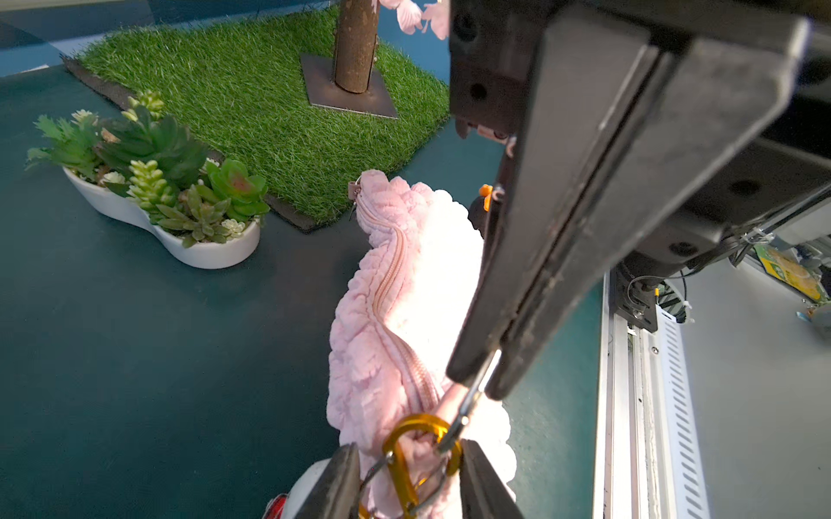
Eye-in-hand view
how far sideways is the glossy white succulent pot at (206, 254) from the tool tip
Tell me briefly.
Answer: Something like 0.167 m left.
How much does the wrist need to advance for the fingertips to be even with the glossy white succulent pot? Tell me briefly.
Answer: I'd say 0.157 m.
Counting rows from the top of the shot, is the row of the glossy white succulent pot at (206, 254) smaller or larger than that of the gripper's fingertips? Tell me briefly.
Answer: The row number is smaller for the glossy white succulent pot at (206, 254).
